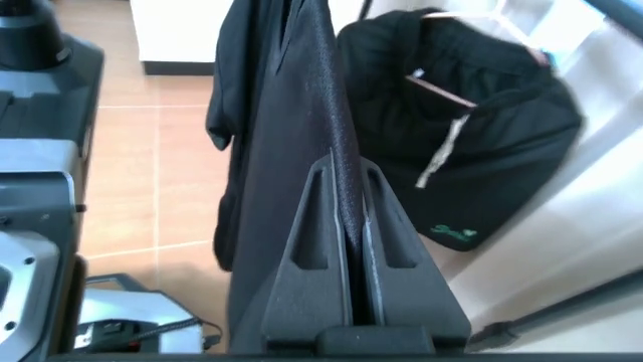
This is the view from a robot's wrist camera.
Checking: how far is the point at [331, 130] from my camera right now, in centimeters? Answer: 12.0 centimeters.
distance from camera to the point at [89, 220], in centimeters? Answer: 123.1 centimeters.
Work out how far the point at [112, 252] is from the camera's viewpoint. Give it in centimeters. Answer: 119.1 centimeters.
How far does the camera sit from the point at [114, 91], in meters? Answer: 1.660 meters.
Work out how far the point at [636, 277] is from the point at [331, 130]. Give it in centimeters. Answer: 36.8 centimeters.
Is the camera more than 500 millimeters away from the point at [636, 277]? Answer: No.
